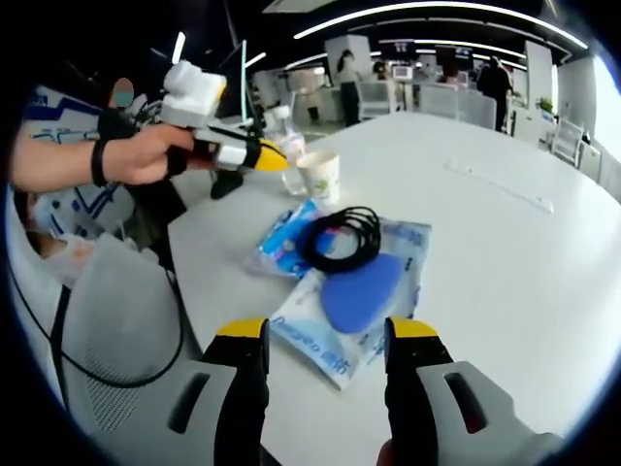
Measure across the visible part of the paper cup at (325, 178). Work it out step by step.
Physical size ≈ 6.1 cm
Endpoints: (303, 178), (339, 178)
Apparent size = 339 − 303 = 36 px
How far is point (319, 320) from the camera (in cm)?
20.0
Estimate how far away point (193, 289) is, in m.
0.27
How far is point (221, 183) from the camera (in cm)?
48.8
